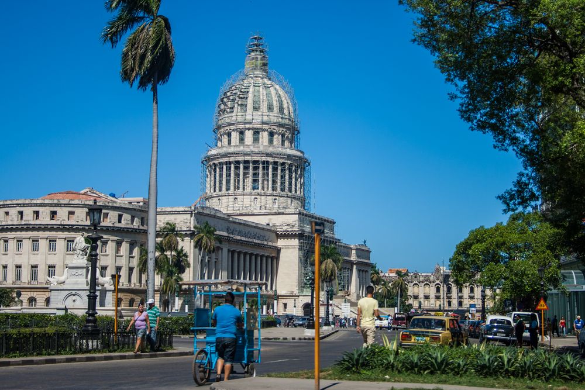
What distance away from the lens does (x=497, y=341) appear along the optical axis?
149ft

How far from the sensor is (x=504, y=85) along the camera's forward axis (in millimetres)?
26078

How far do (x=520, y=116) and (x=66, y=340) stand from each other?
53.0 ft

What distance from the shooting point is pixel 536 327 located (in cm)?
3616

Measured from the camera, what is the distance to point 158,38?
1519 inches

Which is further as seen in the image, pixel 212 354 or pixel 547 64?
pixel 547 64

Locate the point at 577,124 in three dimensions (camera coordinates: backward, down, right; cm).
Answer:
(-2375, -197, 791)

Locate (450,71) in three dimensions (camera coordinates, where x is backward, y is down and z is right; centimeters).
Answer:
(-2680, -389, 496)

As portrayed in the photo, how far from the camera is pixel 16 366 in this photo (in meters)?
24.0

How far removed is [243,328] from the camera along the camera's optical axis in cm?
1980

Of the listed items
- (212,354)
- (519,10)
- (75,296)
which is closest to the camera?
(212,354)

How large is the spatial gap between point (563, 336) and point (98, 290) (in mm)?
33689

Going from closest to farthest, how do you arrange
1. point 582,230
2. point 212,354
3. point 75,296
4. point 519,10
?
point 212,354
point 519,10
point 582,230
point 75,296

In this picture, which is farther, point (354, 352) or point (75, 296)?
point (75, 296)

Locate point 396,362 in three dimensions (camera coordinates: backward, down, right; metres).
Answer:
(-19.91, 3.90, 2.43)

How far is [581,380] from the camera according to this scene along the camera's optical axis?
60.8 ft

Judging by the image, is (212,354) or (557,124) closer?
(212,354)

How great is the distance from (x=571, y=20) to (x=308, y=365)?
41.8 feet

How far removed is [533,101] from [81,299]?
89.2ft

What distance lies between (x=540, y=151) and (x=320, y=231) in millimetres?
12523

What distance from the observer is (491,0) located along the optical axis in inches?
983

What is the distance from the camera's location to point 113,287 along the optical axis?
47.9 meters

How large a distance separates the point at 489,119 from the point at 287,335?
34.3 m
